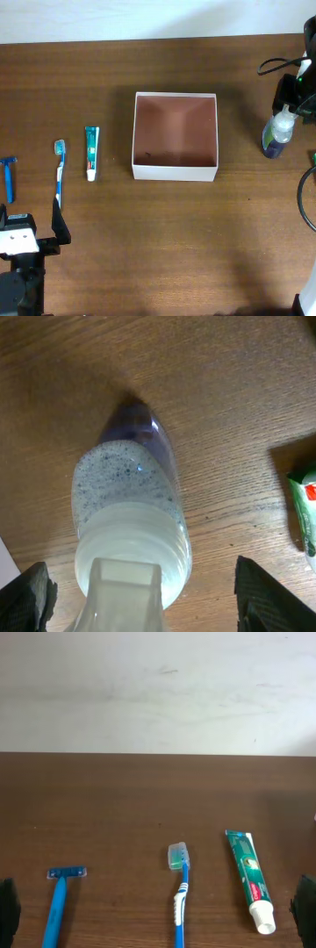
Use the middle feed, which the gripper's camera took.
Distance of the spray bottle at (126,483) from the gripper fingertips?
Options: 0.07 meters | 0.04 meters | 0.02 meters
0.04 meters
